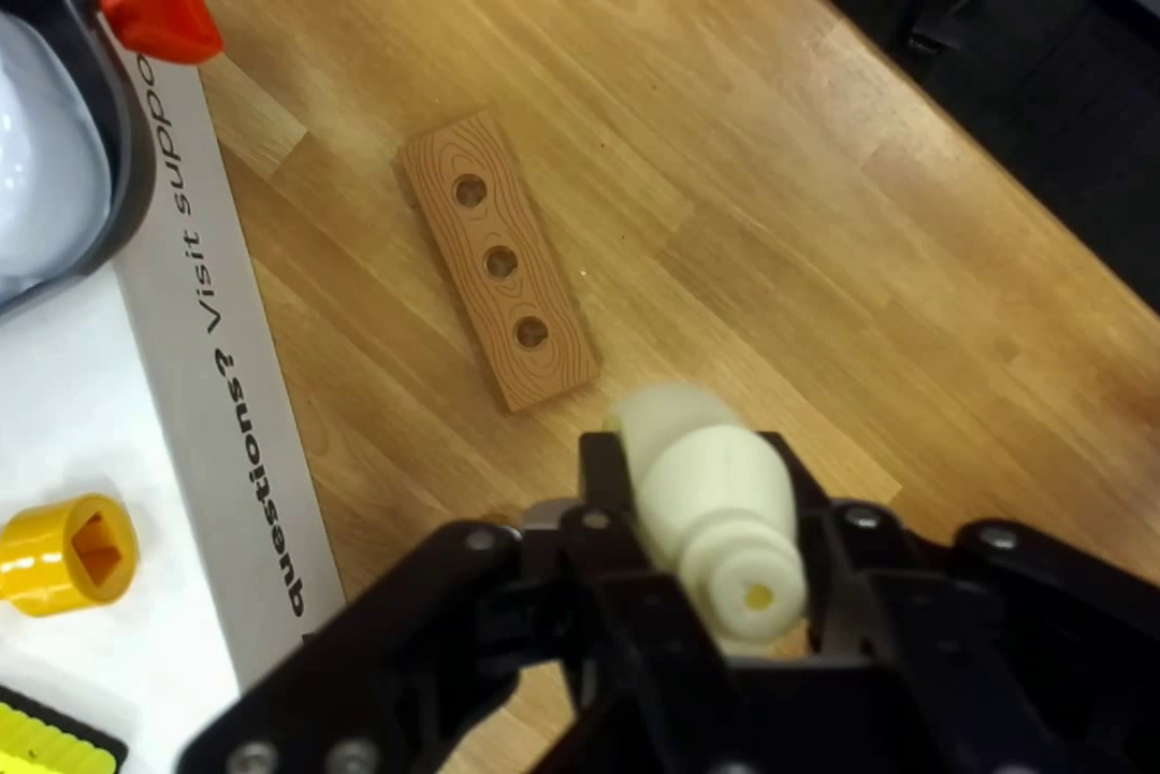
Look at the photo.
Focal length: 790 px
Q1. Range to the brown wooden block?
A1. around 31.0 cm

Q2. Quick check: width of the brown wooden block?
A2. around 4.0 cm

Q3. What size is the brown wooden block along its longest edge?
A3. around 11.4 cm

